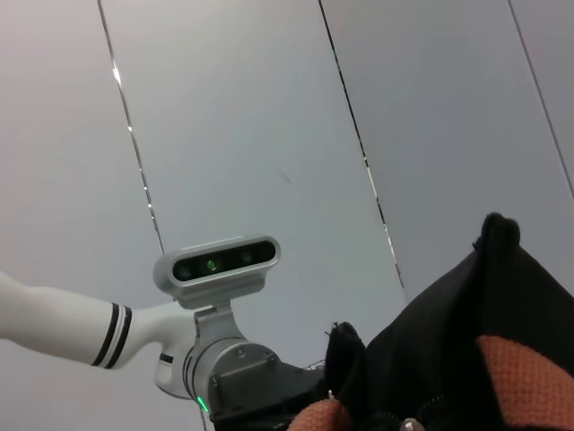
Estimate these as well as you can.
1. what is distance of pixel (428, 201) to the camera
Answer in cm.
86.7
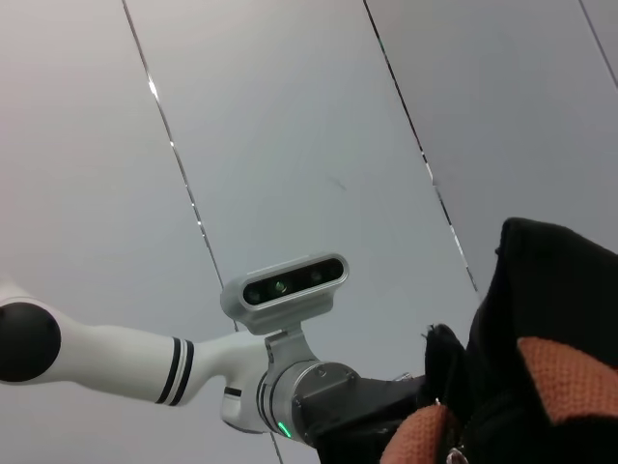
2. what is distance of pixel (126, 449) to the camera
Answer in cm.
83.0
